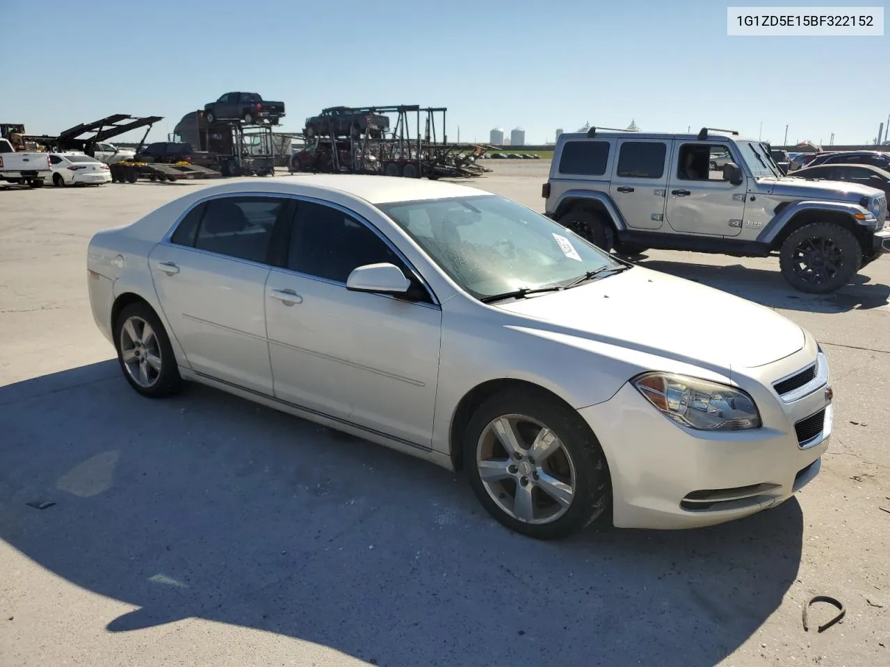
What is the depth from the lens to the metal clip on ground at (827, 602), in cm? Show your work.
Opposite edges: (801, 613), (846, 613)
Real size across the view ~ 17.6 cm
Size in pixels = 846 - 801 = 45 px
Focal length ~ 700 px
Depth = focal length * real size / size in pixels = 700 * 17.6 / 45 = 273.8 cm
